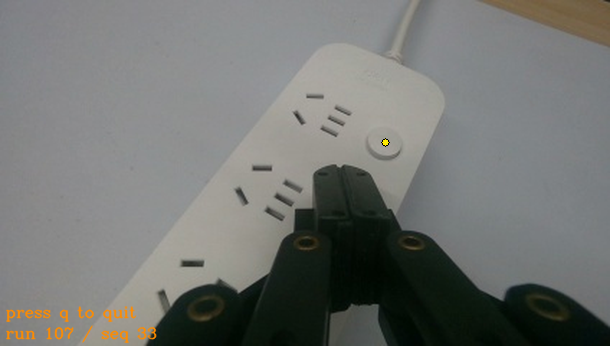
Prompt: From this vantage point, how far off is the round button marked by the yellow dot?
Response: 5 in

